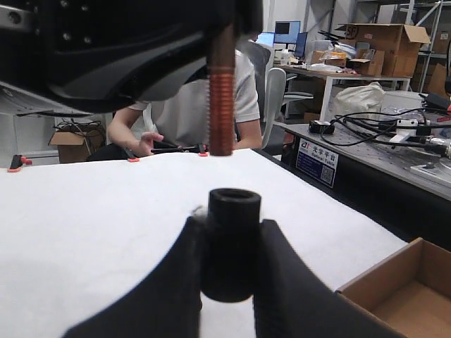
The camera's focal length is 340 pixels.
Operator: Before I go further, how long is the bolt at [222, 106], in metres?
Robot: Approximately 0.04 metres
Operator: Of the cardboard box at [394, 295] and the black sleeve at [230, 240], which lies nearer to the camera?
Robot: The black sleeve
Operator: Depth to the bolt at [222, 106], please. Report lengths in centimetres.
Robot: Approximately 11 centimetres
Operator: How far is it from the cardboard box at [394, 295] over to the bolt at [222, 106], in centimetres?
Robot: Approximately 33 centimetres
